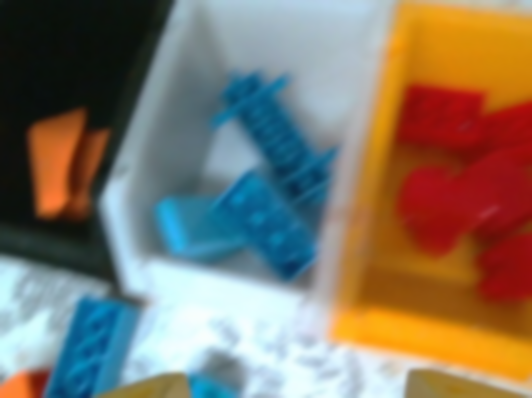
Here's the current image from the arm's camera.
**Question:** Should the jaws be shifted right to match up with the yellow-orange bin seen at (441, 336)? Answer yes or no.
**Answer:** yes

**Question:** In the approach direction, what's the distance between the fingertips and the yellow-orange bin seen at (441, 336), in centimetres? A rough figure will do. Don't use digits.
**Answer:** eight centimetres

